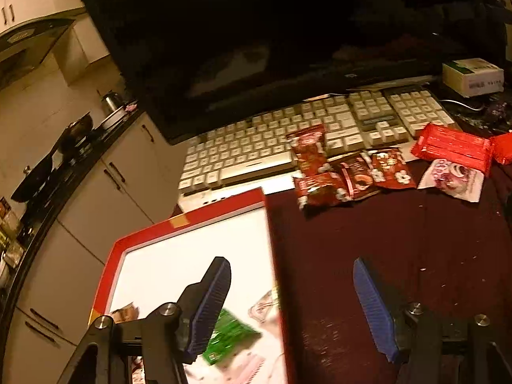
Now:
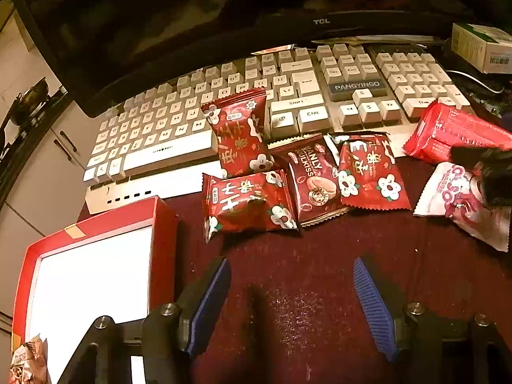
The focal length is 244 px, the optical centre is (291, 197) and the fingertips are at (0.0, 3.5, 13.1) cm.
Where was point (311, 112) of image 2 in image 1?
[352, 138]
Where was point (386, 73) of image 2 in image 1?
[397, 109]
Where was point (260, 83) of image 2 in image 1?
[316, 121]
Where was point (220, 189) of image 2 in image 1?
[305, 182]
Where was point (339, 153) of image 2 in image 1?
[371, 160]
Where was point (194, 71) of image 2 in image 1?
[263, 112]
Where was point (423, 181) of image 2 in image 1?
[423, 171]
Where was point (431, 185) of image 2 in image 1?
[427, 172]
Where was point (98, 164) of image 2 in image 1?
[193, 176]
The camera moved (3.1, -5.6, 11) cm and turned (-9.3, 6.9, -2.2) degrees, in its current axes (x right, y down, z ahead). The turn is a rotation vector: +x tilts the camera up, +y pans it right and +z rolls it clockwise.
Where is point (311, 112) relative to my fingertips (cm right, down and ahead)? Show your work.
Same point in image 1: (352, 138)
Lens distortion: too large to triangulate
Depth ≈ 19.1 cm
Right of the camera ≈ 1.6 cm
Down from the camera ≈ -7.0 cm
Offset = (right, down, depth) - fingertips = (1.6, -7.0, 19.1) - (0.0, 3.5, 13.1) = (1.6, -10.5, 6.0) cm
Would closing now pinch that exact spot? no
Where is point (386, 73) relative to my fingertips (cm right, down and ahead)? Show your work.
Same point in image 1: (397, 109)
Lens distortion: too large to triangulate
Depth ≈ 20.9 cm
Right of the camera ≈ 9.5 cm
Down from the camera ≈ -12.4 cm
Offset = (right, down, depth) - fingertips = (9.5, -12.4, 20.9) - (0.0, 3.5, 13.1) = (9.5, -15.9, 7.8) cm
Would closing now pinch that exact spot? no
